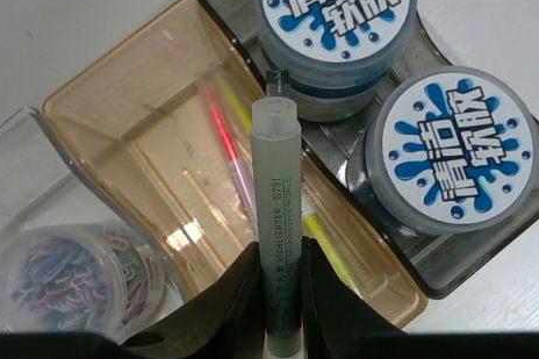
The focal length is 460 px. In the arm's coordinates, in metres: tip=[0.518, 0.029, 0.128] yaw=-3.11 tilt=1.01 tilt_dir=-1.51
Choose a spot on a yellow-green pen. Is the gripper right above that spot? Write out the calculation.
Yellow-green pen: pixel (313, 223)
Going straight down, the gripper lands at: (284, 250)
Offset right in the image ≈ 0.007 m
Offset up in the image ≈ 0.014 m
Image right, in the arm's axes = (cos(yaw), sin(yaw)) = (cos(-3.11), sin(-3.11)) = (-1.000, -0.032)
Image up, in the arm's axes = (-sin(yaw), cos(yaw)) = (0.032, -1.000)
Move = offset right · image right + offset up · image up = 0.007 · (-1.000, -0.032) + 0.014 · (0.032, -1.000) = (-0.007, -0.014) m
Target = tip + move = (0.518, 0.029) + (-0.007, -0.014) = (0.511, 0.015) m
Length of the move = √((-0.007)² + (-0.014)²) = 0.016 m
Lined up (within 0.02 m)? 0.016 < 0.02, so yes
